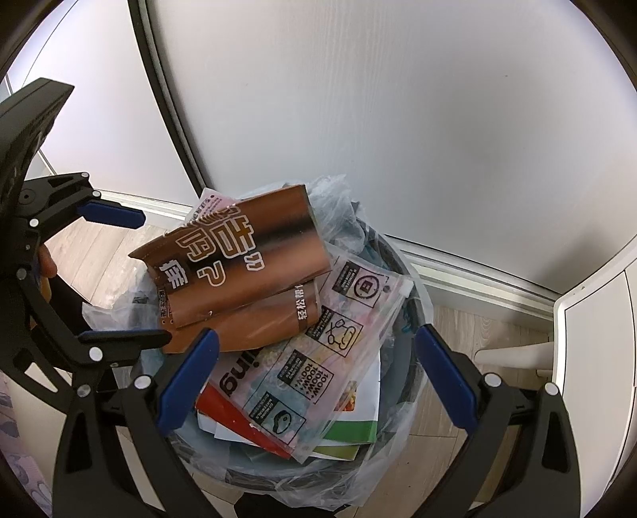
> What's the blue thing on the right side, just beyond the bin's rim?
a blue pad on the gripper's jaw
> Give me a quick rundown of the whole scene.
The camera looks down at a round bin lined with a clear plastic bag and filled with discarded wrappers, including a brown one with Asian lettering. Black gripper jaws with blue pads reach in from the left and right. Smooth white panels stand behind the bin, and the floor is light wood-look planks.
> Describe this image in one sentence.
A black gripper with blue pads is held over a lined trash bin full of empty packaging, next to white panels on a light wood-look floor.
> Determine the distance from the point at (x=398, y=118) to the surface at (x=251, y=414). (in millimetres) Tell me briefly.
roughly 354 mm
